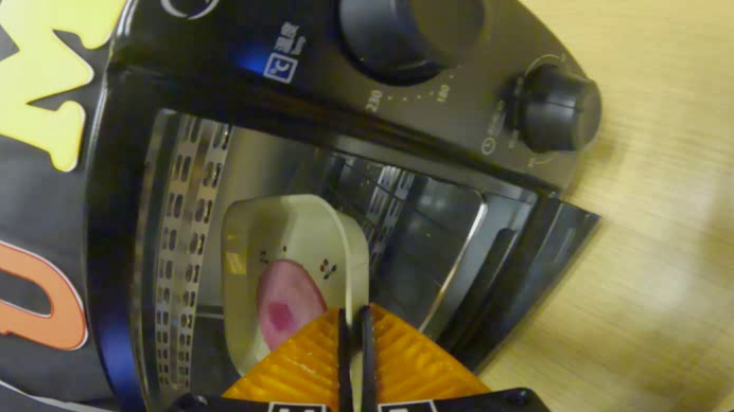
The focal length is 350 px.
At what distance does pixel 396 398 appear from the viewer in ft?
0.253

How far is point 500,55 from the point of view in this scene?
0.267 feet

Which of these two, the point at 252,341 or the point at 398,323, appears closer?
the point at 398,323

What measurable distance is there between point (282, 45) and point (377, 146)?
0.116 feet

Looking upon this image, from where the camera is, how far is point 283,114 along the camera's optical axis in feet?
0.224

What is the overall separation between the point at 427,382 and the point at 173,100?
4.01 inches

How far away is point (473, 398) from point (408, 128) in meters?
0.076

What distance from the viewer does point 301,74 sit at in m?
0.063

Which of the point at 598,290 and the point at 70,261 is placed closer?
the point at 598,290

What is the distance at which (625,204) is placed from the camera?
11.8 centimetres

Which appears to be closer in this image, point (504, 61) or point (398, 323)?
point (504, 61)

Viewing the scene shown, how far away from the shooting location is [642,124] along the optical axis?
114mm

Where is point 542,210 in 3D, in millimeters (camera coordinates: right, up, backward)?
(72, -3, -128)

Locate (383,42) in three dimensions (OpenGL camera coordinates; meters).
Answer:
(0.003, 0.035, -0.058)

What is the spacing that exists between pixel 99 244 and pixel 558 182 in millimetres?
157

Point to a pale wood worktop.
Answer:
[687, 63]

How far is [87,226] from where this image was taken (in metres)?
0.066

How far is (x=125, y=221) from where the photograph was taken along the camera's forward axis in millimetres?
70

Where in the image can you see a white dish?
[295, 254]

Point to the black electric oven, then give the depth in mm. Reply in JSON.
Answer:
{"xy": [325, 63], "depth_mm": 64}
